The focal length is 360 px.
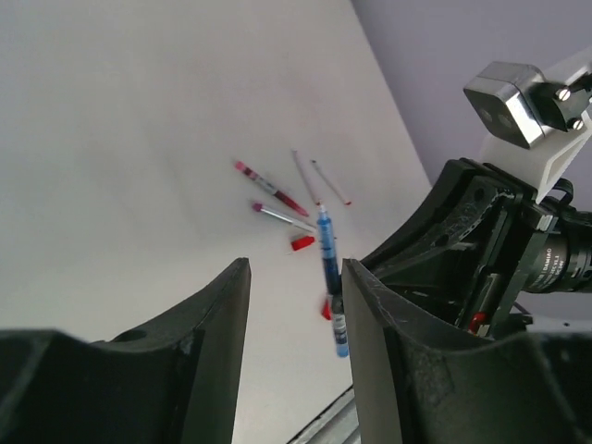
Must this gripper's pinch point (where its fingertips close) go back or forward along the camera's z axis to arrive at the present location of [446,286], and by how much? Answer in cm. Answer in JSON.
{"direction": "forward", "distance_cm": 7.5}

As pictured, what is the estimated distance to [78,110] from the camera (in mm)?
328

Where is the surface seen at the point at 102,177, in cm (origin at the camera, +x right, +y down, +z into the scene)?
(-17.7, -4.1, 32.2)

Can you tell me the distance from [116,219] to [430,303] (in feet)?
0.878

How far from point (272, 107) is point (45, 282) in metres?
0.349

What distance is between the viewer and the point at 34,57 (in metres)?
0.317

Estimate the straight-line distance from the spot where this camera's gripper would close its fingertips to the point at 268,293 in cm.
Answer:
26.1

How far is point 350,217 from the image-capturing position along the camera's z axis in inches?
21.28

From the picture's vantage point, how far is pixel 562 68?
0.176 m

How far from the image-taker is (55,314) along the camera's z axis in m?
0.267

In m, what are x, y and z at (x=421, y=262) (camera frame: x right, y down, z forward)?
(0.073, 0.023, 0.213)

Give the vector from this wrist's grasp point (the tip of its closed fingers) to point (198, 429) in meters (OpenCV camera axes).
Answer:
(-0.019, 0.025, -0.075)

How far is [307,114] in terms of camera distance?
555 mm

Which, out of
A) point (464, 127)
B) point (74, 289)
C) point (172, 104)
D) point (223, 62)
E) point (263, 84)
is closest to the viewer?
point (74, 289)

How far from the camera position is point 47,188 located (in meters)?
0.291

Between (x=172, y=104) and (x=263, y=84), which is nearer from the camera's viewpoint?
(x=172, y=104)

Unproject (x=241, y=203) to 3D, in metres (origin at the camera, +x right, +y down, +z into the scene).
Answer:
(-0.066, -0.023, 0.417)

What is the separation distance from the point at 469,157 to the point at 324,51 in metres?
0.367

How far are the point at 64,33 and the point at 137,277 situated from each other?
0.246 m

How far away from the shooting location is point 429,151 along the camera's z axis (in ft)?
2.599

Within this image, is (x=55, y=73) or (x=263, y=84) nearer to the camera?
(x=55, y=73)

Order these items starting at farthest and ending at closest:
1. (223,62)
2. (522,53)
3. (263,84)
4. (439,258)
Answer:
(522,53), (263,84), (223,62), (439,258)

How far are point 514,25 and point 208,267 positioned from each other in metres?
0.693

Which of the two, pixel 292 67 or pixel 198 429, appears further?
pixel 292 67

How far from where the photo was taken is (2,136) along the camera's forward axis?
28.2cm

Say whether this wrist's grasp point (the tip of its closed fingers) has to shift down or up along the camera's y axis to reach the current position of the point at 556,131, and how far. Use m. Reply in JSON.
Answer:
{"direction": "up", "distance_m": 0.068}

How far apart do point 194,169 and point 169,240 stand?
8.8 cm
